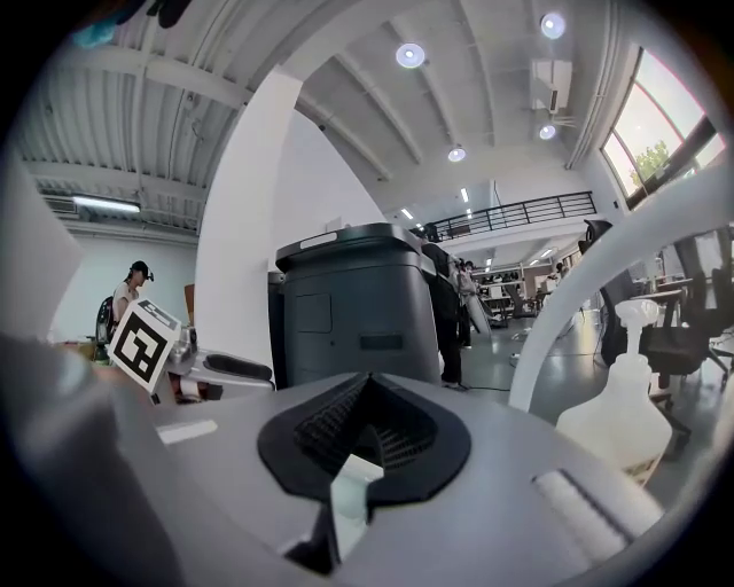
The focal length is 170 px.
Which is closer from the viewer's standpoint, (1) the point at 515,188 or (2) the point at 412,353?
(2) the point at 412,353

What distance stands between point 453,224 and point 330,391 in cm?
640.7

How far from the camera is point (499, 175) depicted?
4.017 m

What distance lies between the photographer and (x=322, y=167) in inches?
84.28

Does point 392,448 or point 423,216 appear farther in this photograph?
point 423,216

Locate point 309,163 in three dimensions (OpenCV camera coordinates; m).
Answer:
(-0.808, -1.669, 1.918)

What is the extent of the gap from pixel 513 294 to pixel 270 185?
373.3 centimetres

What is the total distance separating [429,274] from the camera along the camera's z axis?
55.0 cm

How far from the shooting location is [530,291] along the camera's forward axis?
3.945 m

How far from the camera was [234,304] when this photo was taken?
467 millimetres

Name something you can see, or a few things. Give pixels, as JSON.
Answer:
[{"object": "spray bottle", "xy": [619, 419]}]

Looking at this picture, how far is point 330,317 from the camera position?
0.511m

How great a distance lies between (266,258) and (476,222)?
6148mm

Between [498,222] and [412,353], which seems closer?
[412,353]

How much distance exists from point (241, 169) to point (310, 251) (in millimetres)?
456

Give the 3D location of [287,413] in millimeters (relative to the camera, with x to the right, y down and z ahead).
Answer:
(-34, 51, 59)

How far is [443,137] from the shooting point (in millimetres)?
3983

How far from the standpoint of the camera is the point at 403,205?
5.695 m
